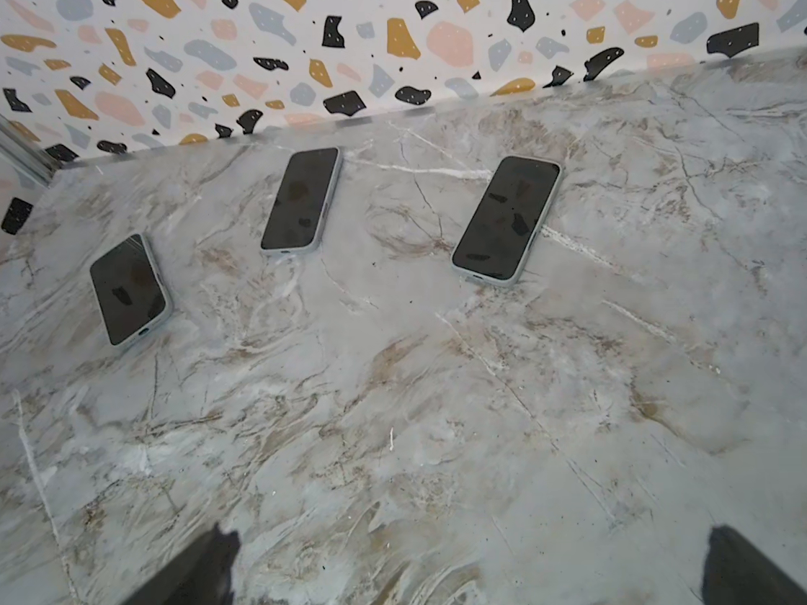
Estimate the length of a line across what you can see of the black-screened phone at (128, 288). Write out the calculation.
True size ≈ 7.7 cm
Edge pixels: (97, 300), (158, 277)
Apparent size = √((158 - 97)² + (300 - 277)²) = 65 px
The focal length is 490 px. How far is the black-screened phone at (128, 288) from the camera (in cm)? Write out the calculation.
Depth = focal length · true size / apparent size = 490 · 7.7 / 65 = 58.0 cm
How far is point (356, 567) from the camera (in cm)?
37.5
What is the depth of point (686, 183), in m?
0.487
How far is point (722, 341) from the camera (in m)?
0.400
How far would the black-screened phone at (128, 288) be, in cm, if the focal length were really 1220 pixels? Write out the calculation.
Depth = focal length · true size / apparent size = 1220 · 7.7 / 65 = 144.5 cm
